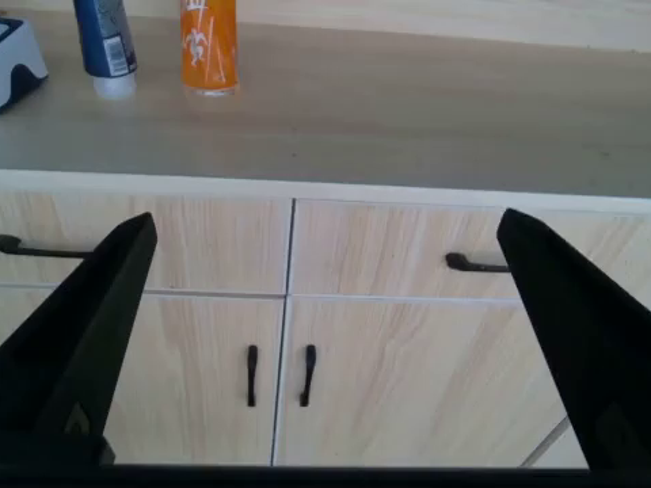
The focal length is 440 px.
Point 301,86 or point 434,420, which one's closer? -> point 301,86
Point 407,427 or point 335,106, which one's closer? -> point 335,106
Point 307,109 or point 178,180, which one's closer? -> point 178,180
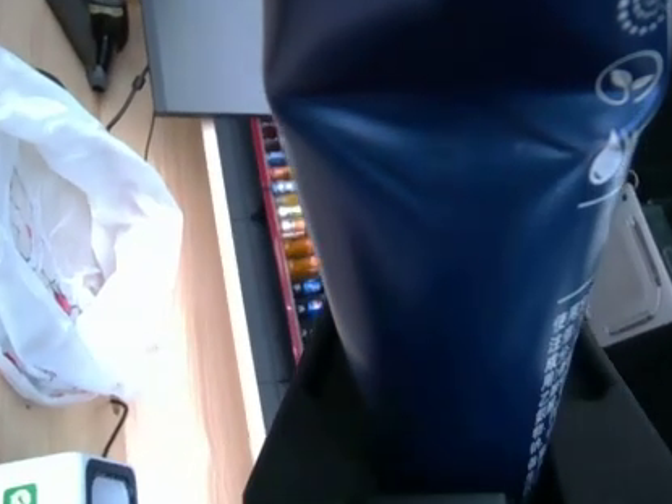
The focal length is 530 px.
Point 574,422 or point 62,109, which one's closer? -> point 574,422
Point 491,461 or point 230,486, which one's closer? -> point 491,461
